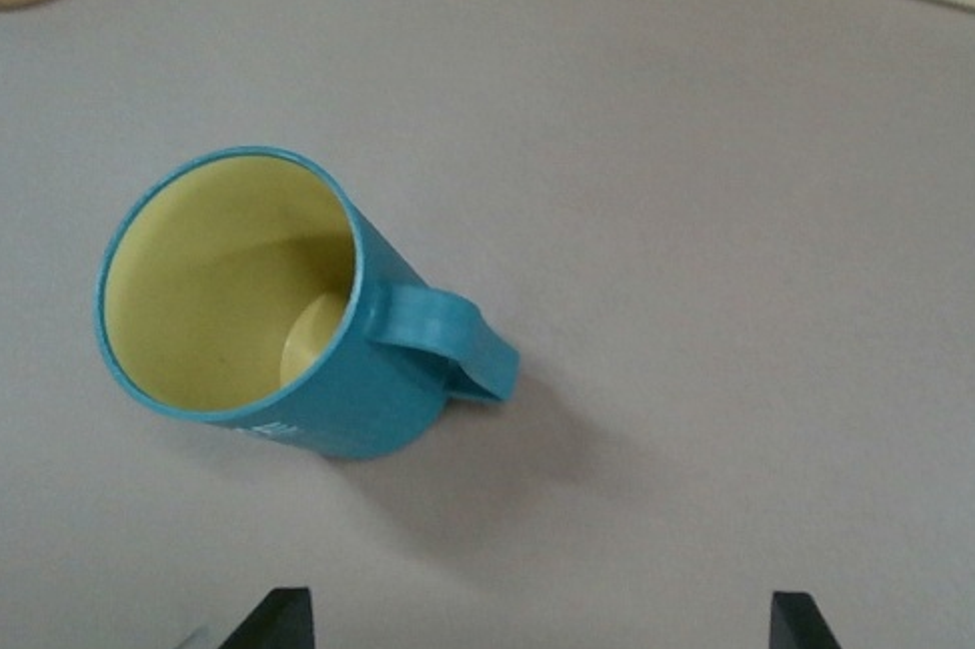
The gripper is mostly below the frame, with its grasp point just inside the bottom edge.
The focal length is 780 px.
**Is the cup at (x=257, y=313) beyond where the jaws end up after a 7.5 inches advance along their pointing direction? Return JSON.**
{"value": false}

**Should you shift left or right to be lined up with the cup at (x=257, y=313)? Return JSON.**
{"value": "left"}

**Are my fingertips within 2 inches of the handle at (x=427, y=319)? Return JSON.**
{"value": false}

